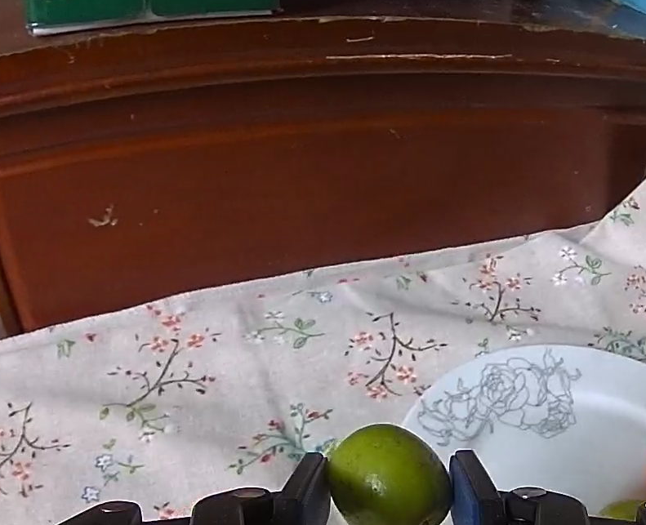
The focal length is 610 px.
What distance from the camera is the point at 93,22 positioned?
0.24 m

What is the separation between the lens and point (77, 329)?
0.33 metres

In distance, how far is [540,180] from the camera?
38.5 centimetres

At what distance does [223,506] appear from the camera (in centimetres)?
9.8

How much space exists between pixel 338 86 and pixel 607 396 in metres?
0.22

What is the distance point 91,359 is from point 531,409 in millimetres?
237

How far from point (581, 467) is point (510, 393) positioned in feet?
0.18

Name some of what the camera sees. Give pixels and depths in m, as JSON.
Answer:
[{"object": "white plate", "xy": [563, 409], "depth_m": 0.295}, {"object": "wooden cabinet", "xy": [310, 163], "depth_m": 0.327}, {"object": "green fruit", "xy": [389, 486], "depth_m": 0.133}, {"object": "floral cloth", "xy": [65, 409], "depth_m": 0.289}]

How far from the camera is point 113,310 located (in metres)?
0.34

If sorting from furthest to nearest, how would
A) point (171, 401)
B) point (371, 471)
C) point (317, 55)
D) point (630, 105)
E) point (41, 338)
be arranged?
point (630, 105), point (41, 338), point (171, 401), point (317, 55), point (371, 471)

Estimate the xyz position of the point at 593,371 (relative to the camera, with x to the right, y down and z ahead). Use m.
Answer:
(0.149, 0.059, 0.310)

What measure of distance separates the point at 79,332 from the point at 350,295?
159 mm

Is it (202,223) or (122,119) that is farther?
(202,223)

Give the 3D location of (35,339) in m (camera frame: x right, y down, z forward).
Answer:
(-0.166, 0.040, 0.321)

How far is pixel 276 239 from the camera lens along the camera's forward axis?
35.0 cm

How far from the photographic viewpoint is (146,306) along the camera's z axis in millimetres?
342

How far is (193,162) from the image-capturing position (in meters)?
0.30

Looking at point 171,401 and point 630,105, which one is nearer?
point 171,401
